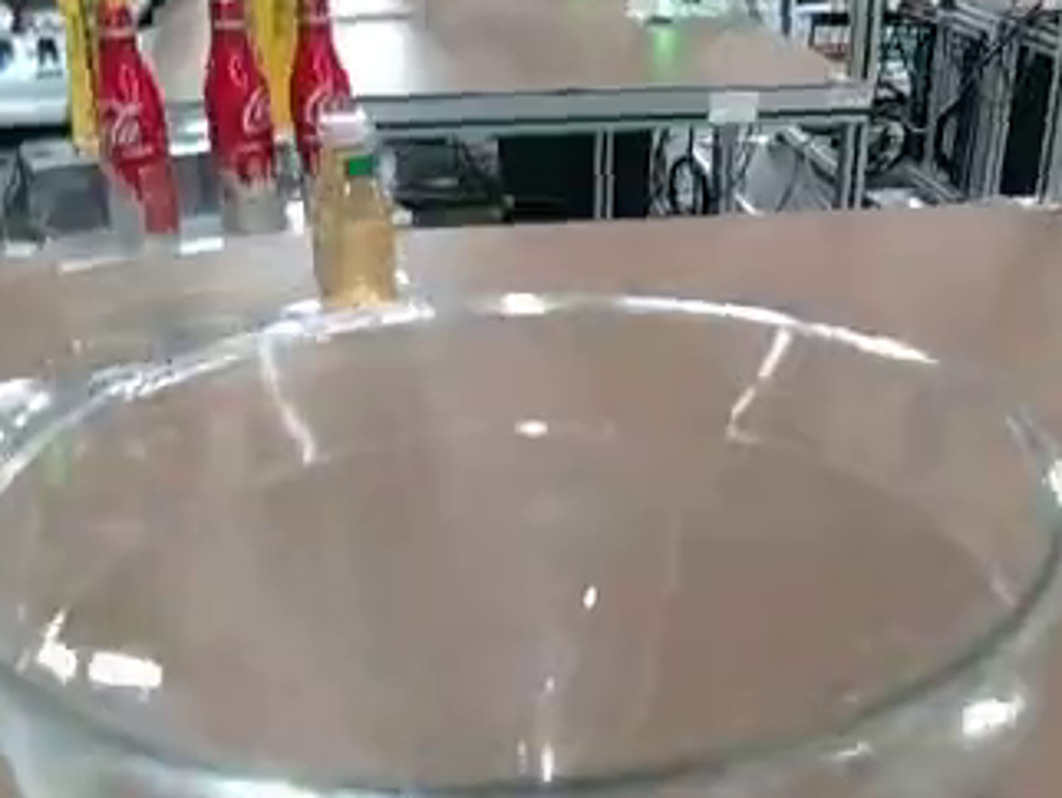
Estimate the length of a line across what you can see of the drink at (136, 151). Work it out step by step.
Actual size: about 18.7 cm
Opposite edges: (117, 8), (148, 240)
Apparent size = sqrt((148 - 117)^2 + (240 - 8)^2) = 234 px
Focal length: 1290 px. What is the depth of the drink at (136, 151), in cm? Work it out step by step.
Distance = focal length * actual size / apparent size = 1290 * 18.7 / 234 = 103.1 cm
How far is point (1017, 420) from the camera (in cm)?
15.5
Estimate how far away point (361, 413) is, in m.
0.186
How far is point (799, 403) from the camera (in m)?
0.186
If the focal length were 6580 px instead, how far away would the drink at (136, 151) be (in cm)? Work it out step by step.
Distance = focal length * actual size / apparent size = 6580 * 18.7 / 234 = 525.8 cm
